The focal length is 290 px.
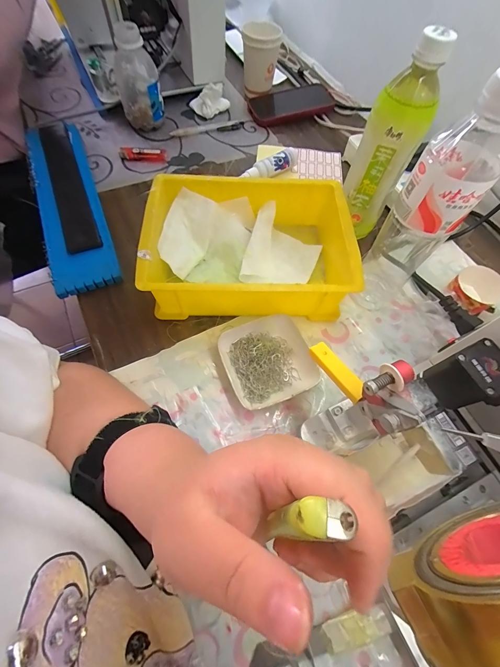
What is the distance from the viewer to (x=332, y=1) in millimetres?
779

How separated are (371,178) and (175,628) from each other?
45.5 cm

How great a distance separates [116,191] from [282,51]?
524 millimetres

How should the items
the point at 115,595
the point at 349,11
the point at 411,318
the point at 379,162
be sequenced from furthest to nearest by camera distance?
the point at 349,11, the point at 411,318, the point at 379,162, the point at 115,595

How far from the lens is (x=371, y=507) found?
102mm

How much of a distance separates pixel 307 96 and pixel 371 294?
472 millimetres

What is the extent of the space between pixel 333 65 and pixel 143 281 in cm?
108.9

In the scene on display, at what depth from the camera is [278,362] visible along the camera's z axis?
13.27 inches

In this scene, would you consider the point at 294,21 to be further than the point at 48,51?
Yes

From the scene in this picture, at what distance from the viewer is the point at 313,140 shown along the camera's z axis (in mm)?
552

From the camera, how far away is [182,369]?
335 millimetres

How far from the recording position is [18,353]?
21.5 cm

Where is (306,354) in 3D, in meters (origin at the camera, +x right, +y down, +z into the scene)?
(0.065, 0.024, 0.334)

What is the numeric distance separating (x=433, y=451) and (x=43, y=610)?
0.967ft

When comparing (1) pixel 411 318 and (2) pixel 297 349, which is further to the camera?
(1) pixel 411 318

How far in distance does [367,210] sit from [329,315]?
152 mm

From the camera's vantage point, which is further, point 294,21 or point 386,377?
point 294,21

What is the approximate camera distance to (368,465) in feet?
0.887

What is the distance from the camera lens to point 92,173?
458 millimetres

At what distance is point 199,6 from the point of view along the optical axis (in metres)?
0.470

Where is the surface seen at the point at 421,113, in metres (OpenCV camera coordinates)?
(0.172, -0.220, 0.291)

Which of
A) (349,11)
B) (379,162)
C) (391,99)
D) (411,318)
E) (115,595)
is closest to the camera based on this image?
(115,595)

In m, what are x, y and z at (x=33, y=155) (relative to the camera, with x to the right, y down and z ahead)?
(-0.332, -0.273, 0.447)
